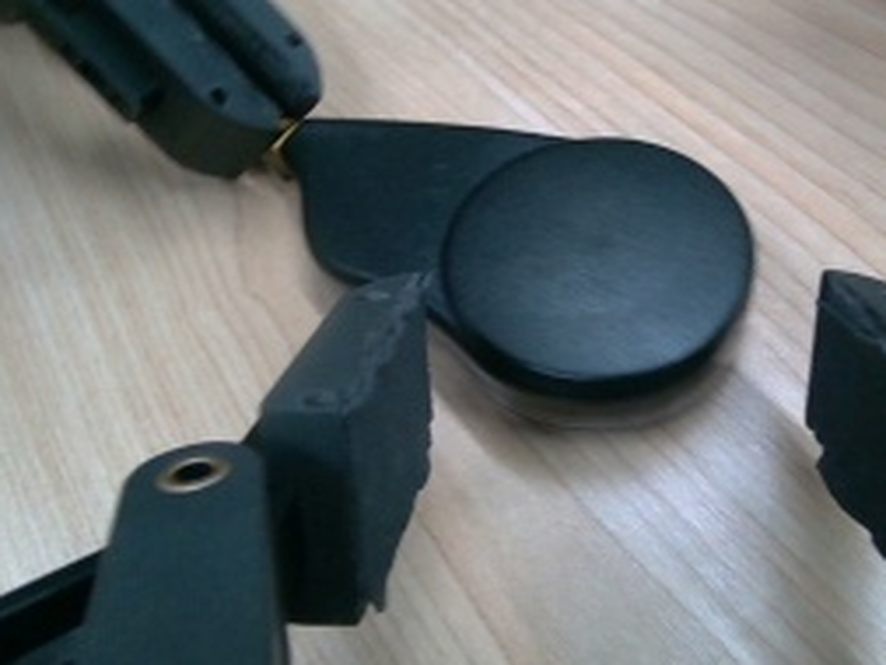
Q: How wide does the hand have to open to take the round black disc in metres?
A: 0.041
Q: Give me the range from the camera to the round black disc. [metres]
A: 0.100
